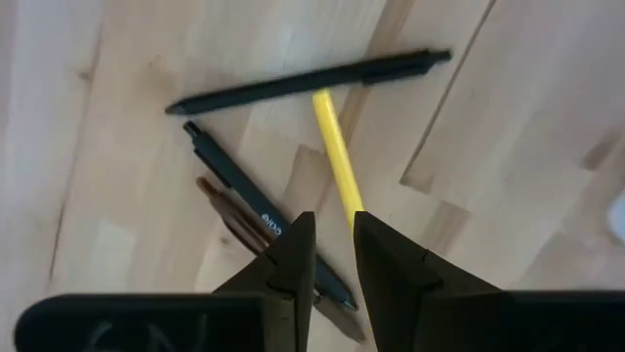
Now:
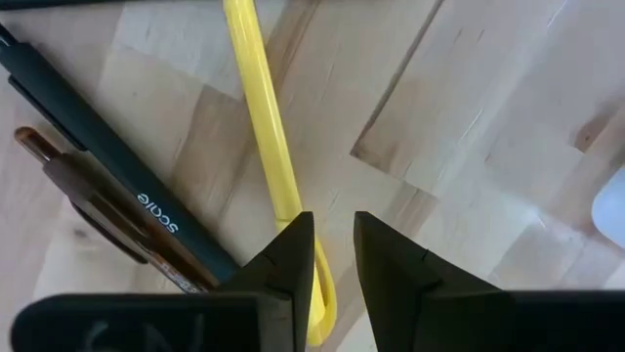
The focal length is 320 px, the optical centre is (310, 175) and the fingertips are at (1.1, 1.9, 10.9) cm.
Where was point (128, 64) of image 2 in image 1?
[255, 136]
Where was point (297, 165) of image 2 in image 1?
[363, 192]
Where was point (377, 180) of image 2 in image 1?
[421, 200]
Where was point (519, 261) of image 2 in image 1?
[548, 263]
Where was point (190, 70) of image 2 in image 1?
[291, 137]
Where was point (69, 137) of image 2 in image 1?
[223, 181]
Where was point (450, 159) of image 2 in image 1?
[477, 183]
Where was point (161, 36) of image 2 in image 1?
[274, 119]
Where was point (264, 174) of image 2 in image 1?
[340, 199]
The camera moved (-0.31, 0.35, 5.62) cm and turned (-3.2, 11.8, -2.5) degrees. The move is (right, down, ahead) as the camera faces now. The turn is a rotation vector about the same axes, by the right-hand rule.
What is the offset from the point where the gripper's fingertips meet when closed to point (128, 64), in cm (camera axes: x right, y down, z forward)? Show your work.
Same point in image 1: (255, 136)
Lens distortion: small
Corrected for the turn = (255, 136) rotated by (3.2, -11.8, 2.5) degrees = (185, 111)
Disparity in x = 185 - 128 = 57 px
Pixels from centre = 185 - 310 = -125 px
Depth = (focal length * move right - pixels from centre * move ahead) / disparity = (320 * (-0.31) - (-125) * 5.62) / 57 = (-99.2 - (-702.5)) / 57 = 603.3 / 57 = 10.6 cm
Right of the camera = (x - centre x) * depth / focal length = (128 - 310) * 10.6 / 320 = -6.0 cm
Down from the camera = (y - centre y) * depth / focal length = (64 - 175) * 10.6 / 320 = -3.7 cm
From the fingertips = (right, down, depth) - fingertips = (-6.0, -3.7, 10.6) - (1.1, 1.9, 10.9) = (-7.1, -5.6, -0.3) cm
Would the fingertips close on that exact spot? no
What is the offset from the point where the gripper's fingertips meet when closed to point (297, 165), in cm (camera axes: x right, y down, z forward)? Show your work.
Same point in image 1: (363, 192)
Lens distortion: small
Corrected for the turn = (363, 192) rotated by (3.2, -11.8, 2.5) degrees = (296, 175)
Disparity in y = 175 - 165 = 10 px
Pixels from centre = 175 - 175 = 0 px
Depth = (focal length * move down - pixels from centre * move ahead) / disparity = (320 * 0.35 - 0 * 5.62) / 10 = (112 - 0) / 10 = 112 / 10 = 11.2 cm
Right of the camera = (x - centre x) * depth / focal length = (297 - 310) * 11.2 / 320 = -0.5 cm
Down from the camera = (y - centre y) * depth / focal length = (165 - 175) * 11.2 / 320 = -0.3 cm
From the fingertips = (right, down, depth) - fingertips = (-0.5, -0.3, 11.2) - (1.1, 1.9, 10.9) = (-1.6, -2.2, 0.3) cm
Would the fingertips close on that exact spot? no
